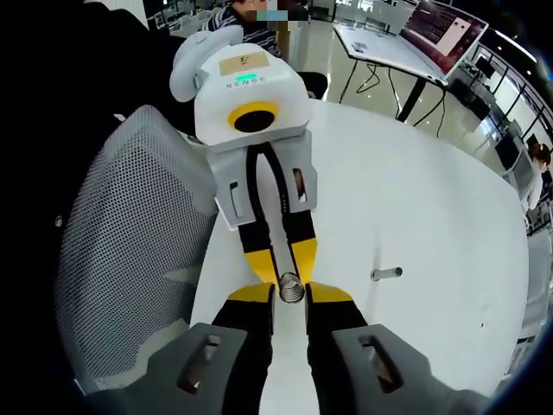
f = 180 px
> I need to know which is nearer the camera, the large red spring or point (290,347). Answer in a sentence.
I'd need a view that shows the large red spring, and this one doesn't.
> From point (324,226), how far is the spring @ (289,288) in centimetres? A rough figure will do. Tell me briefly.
Just about 15 cm.
